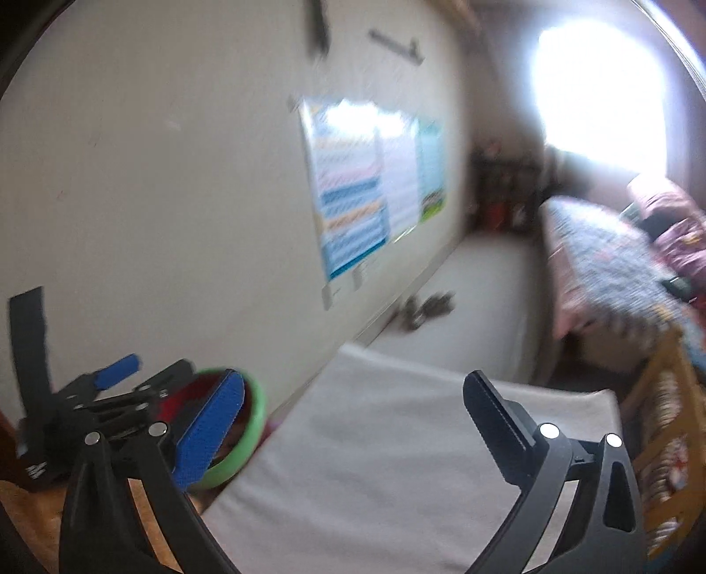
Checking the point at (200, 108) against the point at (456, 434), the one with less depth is the point at (456, 434).
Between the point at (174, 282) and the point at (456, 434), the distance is 0.591 m.
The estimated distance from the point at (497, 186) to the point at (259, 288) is 2.531 m.
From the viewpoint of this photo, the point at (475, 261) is 1.797 m away.
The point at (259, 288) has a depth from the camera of 0.680 m.
